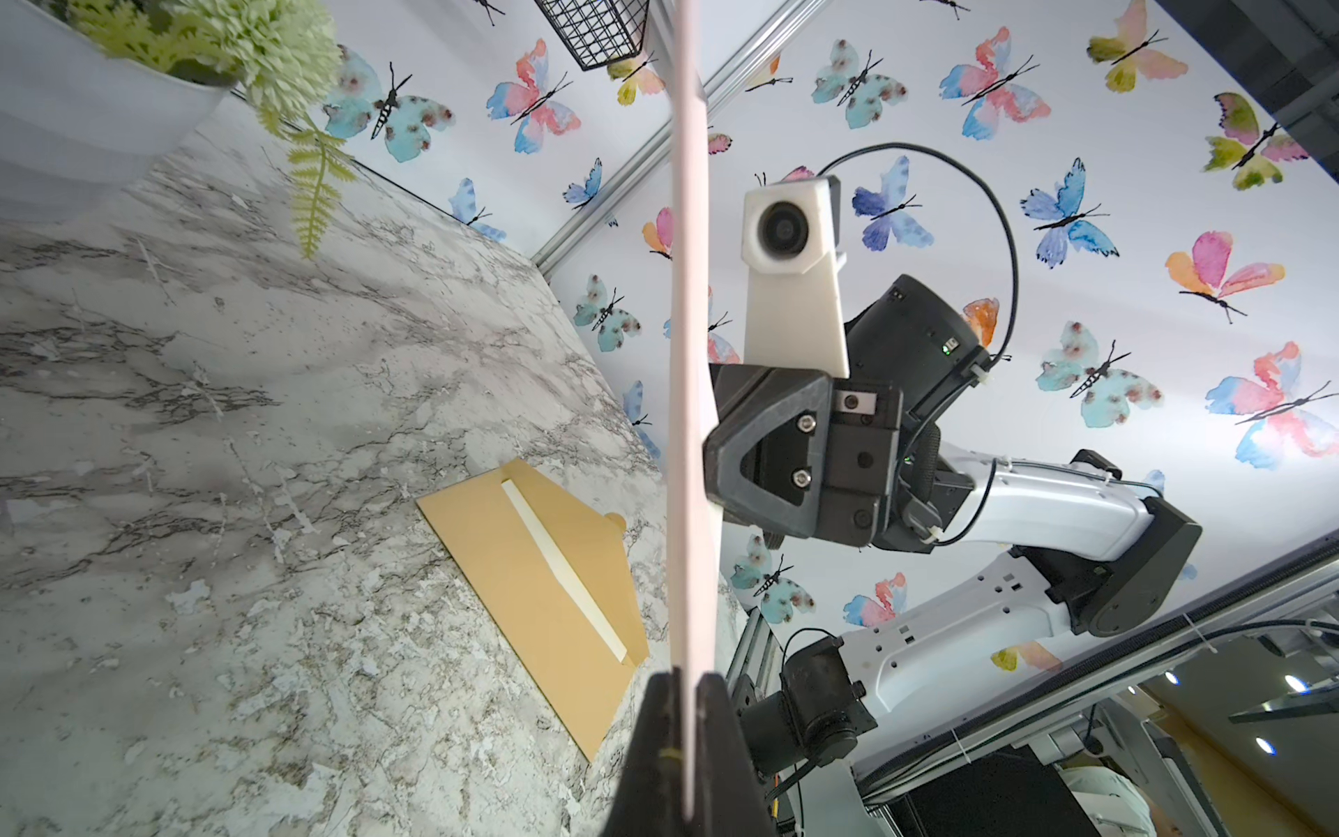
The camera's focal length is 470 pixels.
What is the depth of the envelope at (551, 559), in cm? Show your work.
Actual size ≈ 22.1 cm
Edge pixels: (492, 470), (631, 678)
Apparent size = √((631 - 492)² + (678 - 470)²) = 250 px
Depth = focal length × actual size / apparent size = 470 × 22.1 / 250 = 41.5 cm
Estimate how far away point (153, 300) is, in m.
0.27
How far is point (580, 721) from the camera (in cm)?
35.8
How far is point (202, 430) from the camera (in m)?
0.25
